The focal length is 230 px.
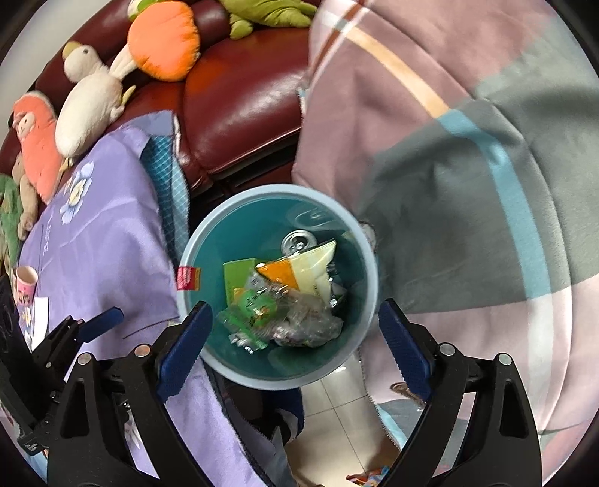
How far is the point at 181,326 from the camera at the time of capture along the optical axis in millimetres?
85

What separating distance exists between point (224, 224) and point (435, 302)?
10.05 inches

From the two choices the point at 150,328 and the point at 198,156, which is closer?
the point at 150,328

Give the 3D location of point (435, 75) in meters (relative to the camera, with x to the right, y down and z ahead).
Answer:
(0.105, -0.125, 0.116)

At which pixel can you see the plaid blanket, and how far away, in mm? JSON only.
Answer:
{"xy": [468, 187], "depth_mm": 107}

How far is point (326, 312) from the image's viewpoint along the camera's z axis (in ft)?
0.992

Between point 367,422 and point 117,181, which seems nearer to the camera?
point 117,181

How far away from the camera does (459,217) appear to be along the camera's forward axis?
0.116 meters

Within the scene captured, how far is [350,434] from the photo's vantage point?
487mm

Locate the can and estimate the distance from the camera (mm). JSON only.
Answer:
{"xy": [298, 239], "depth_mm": 357}

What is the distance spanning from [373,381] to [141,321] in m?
0.263

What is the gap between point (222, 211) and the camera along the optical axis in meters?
0.278

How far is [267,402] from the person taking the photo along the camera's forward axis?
506mm

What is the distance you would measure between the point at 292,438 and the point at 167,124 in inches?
31.56

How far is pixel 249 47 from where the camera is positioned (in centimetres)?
43.1

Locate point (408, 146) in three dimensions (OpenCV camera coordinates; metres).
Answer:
(0.079, -0.067, 0.139)

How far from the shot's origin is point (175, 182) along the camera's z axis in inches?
14.89

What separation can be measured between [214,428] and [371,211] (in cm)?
31.0

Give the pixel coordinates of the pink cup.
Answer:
(25, 281)

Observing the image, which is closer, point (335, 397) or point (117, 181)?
point (117, 181)
